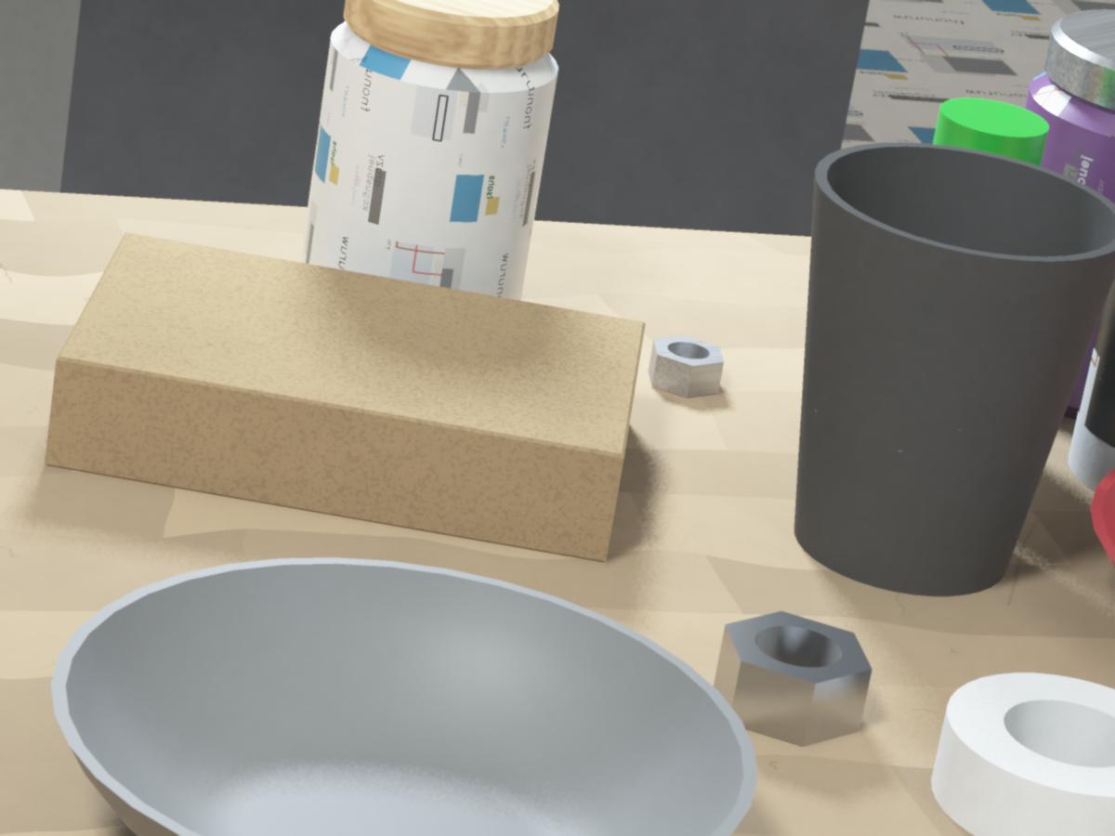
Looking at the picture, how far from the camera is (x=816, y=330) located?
0.968 meters

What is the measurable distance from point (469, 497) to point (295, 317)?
0.079 metres

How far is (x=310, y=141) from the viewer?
2.068m

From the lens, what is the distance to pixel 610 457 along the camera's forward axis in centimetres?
95.5

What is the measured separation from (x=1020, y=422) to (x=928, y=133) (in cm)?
252.7

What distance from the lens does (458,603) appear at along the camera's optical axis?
2.849 ft

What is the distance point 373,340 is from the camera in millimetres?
998

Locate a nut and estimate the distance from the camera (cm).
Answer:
(793, 677), 88.6 cm

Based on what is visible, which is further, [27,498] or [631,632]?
[27,498]

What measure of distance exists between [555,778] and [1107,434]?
269mm

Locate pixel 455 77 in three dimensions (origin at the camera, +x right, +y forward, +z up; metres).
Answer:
(-0.028, 1.031, 0.092)

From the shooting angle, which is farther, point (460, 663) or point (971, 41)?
point (971, 41)

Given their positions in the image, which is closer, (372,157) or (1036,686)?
(1036,686)

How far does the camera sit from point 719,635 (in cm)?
93.9

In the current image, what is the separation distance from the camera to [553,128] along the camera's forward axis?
2.098 metres

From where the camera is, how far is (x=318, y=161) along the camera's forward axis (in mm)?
1062

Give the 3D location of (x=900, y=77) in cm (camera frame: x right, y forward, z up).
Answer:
(32.5, 360.4, 32.2)

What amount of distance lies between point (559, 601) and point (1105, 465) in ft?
0.797
